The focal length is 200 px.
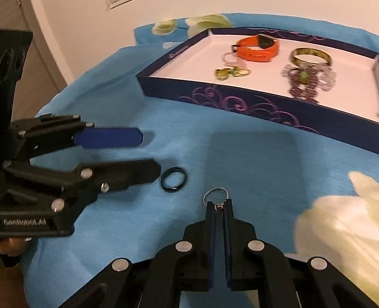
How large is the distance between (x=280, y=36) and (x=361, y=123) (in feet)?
0.720

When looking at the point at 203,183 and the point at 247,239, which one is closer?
the point at 247,239

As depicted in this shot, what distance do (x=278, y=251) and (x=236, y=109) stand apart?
0.144 m

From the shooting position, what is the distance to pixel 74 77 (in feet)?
3.598

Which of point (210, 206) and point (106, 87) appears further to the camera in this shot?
point (106, 87)

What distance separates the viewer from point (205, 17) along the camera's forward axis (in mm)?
378

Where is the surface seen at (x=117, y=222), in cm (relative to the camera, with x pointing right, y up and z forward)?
(-5.8, -5.3, 14.6)

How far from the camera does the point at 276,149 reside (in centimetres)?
15.0

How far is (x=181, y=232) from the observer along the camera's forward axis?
0.420ft

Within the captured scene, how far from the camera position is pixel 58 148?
0.491 feet

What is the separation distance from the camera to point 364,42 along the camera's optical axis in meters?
0.205

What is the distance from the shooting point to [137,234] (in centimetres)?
13.5

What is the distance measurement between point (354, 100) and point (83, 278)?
11.99 inches

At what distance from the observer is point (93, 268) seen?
12.4cm

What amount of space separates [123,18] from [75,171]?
2.105ft

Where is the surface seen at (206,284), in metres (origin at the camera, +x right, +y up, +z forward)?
(0.005, -0.049, 0.066)

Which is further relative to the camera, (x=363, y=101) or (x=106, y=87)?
(x=106, y=87)
